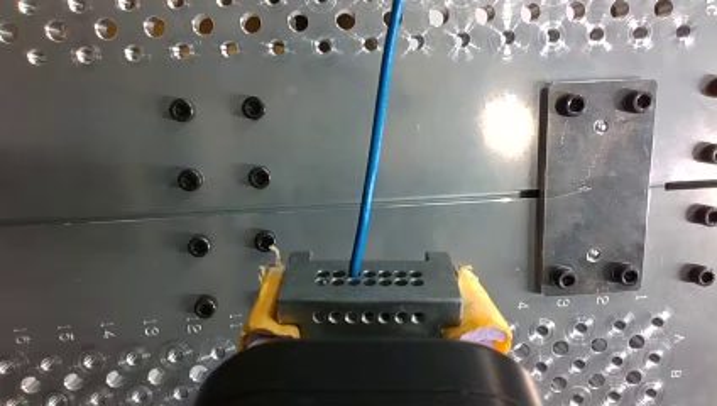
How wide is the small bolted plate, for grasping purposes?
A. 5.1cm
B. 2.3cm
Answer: A.
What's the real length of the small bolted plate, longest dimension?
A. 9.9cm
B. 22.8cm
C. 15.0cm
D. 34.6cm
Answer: A.
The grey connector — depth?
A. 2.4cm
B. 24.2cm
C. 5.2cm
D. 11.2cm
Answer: D.
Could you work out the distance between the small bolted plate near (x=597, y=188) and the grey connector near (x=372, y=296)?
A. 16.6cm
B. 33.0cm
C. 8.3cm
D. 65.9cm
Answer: A.
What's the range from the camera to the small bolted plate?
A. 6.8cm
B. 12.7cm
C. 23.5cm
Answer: C.
